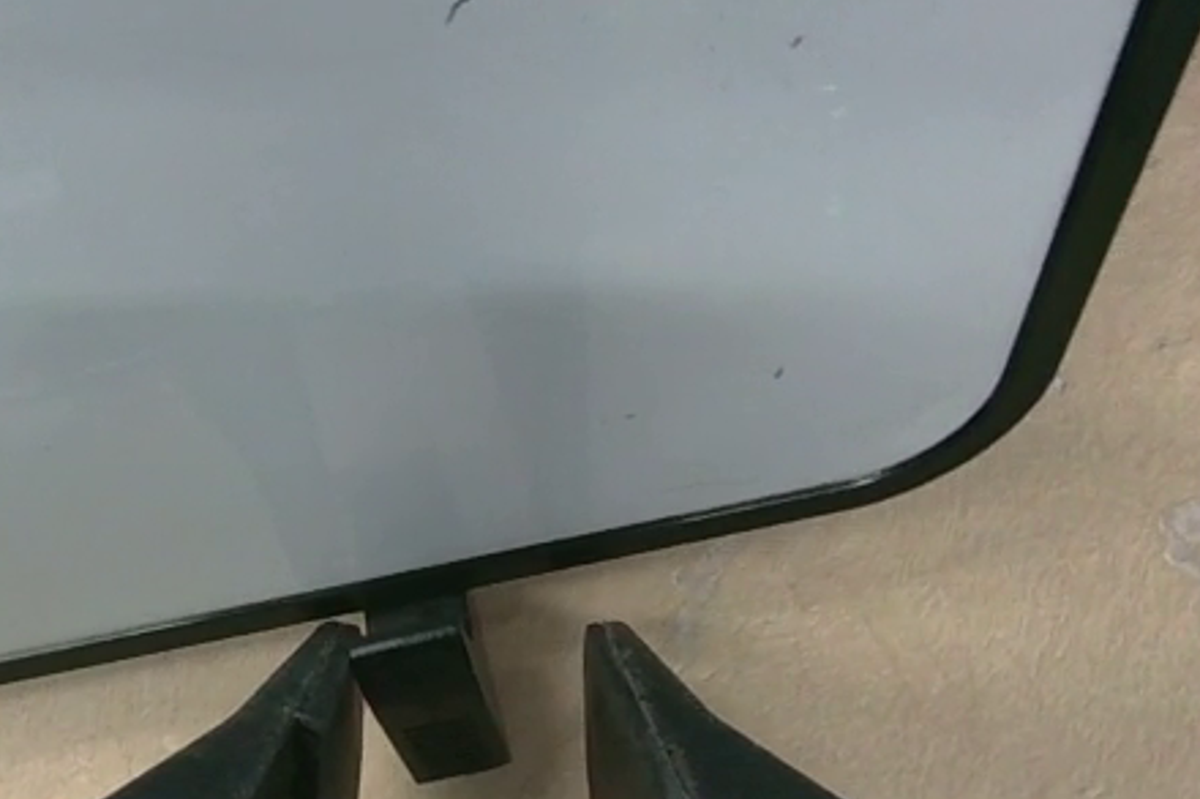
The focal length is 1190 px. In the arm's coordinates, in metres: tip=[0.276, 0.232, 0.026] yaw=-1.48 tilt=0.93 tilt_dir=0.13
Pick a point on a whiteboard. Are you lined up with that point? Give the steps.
Whiteboard: pixel (12, 249)
Going straight down, the gripper lands at: (475, 647)
Error right in the image ≈ -0.034 m
Error up in the image ≈ 0.037 m
Image right, in the arm's axes = (cos(yaw), sin(yaw)) = (cos(-1.48), sin(-1.48)) = (0.091, -0.996)
Image up, in the arm's axes = (-sin(yaw), cos(yaw)) = (0.996, 0.091)
Move = error right · image right + error up · image up = -0.034 · (0.091, -0.996) + 0.037 · (0.996, 0.091) = (0.034, 0.037) m
Target = tip + move = (0.276, 0.232) + (0.034, 0.037) = (0.310, 0.269) m
Length of the move = √(0.034² + 0.037²) = 0.050 m
Lined up (within 0.02 m)? 0.050 ≥ 0.02, so no
